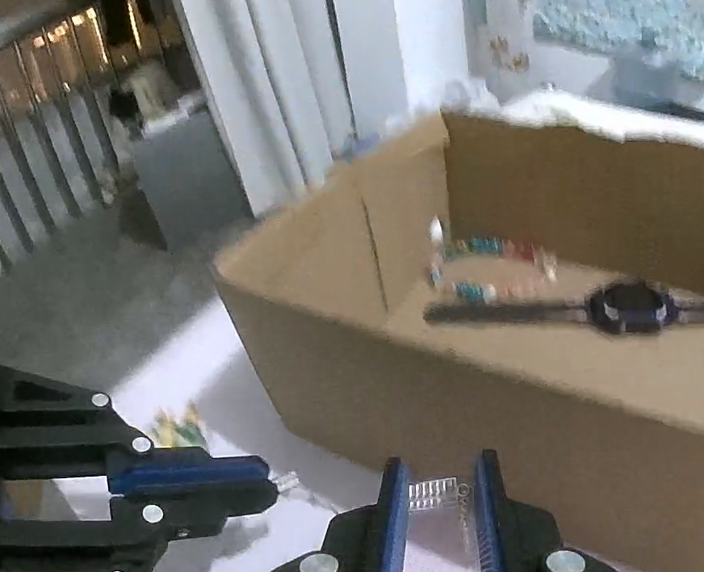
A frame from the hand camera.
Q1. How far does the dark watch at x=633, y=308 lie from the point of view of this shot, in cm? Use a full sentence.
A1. From where the picture was taken, the dark watch at x=633, y=308 is about 27.5 centimeters away.

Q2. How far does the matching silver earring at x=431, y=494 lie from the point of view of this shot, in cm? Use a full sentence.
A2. From where the picture was taken, the matching silver earring at x=431, y=494 is about 12.3 centimeters away.

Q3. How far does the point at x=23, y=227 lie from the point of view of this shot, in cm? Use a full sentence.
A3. From where the picture was taken, the point at x=23, y=227 is about 208.8 centimeters away.

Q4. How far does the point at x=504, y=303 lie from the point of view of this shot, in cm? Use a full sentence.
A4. From where the picture was taken, the point at x=504, y=303 is about 31.9 centimeters away.

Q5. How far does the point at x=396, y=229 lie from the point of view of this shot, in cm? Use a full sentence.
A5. From where the picture was taken, the point at x=396, y=229 is about 33.2 centimeters away.

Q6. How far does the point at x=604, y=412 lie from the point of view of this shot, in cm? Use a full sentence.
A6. From where the picture was taken, the point at x=604, y=412 is about 11.9 centimeters away.

